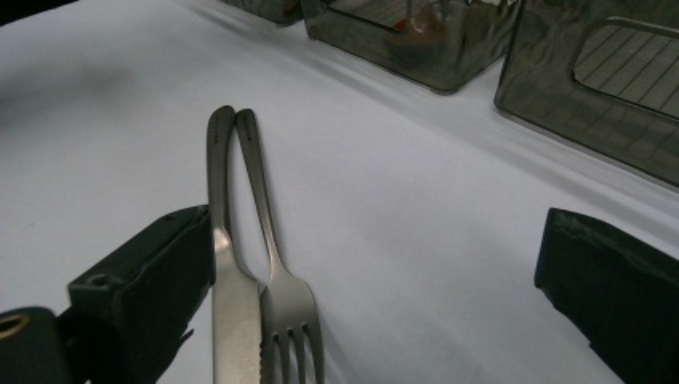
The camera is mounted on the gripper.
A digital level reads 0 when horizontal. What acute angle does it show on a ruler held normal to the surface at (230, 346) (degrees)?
80
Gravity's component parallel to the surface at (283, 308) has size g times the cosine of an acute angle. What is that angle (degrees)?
84
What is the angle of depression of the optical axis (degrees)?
49
